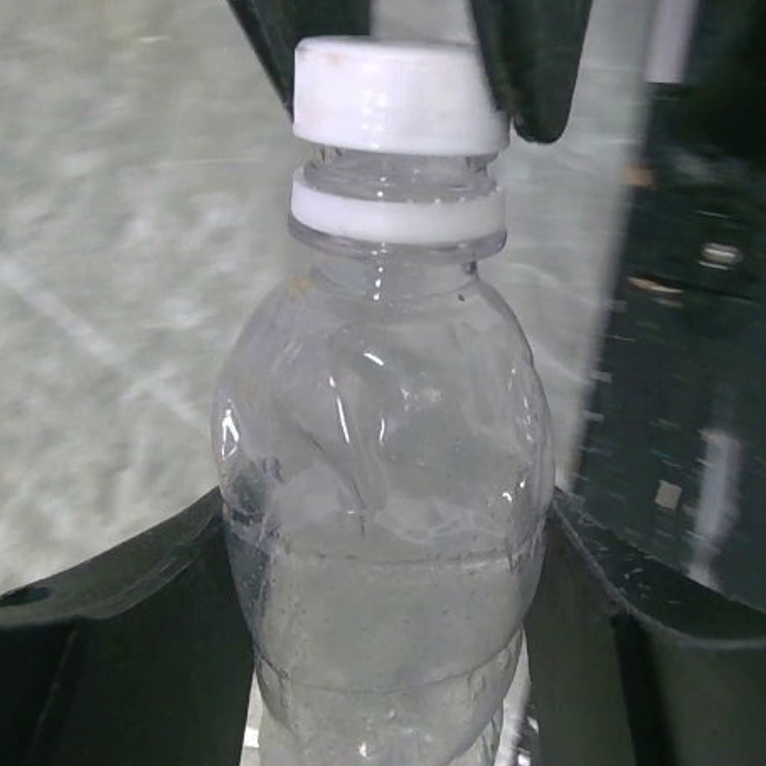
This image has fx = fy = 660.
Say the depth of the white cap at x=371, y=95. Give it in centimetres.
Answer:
7.6 centimetres
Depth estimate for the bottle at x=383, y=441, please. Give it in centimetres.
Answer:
9.0 centimetres
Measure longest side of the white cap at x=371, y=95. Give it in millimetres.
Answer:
25 millimetres
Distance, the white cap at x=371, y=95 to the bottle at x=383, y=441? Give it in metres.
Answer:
0.043 metres
